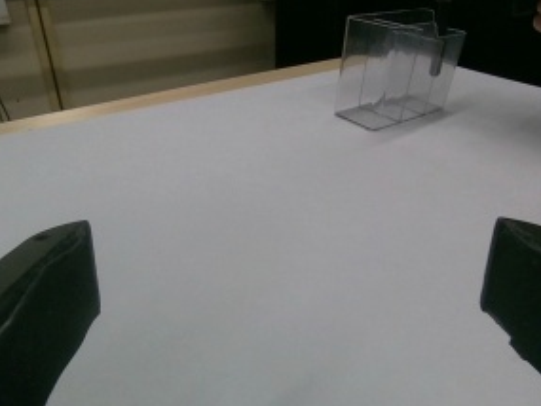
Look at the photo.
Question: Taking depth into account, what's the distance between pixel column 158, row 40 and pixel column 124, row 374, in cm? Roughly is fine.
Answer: 160 centimetres

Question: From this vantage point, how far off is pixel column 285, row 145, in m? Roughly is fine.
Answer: 0.38 metres

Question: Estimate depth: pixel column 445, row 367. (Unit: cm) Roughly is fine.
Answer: 19 centimetres

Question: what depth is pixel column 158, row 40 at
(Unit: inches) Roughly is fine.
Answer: 62 inches

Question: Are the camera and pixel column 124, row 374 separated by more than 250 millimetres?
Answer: no

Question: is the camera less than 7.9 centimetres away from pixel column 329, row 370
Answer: no

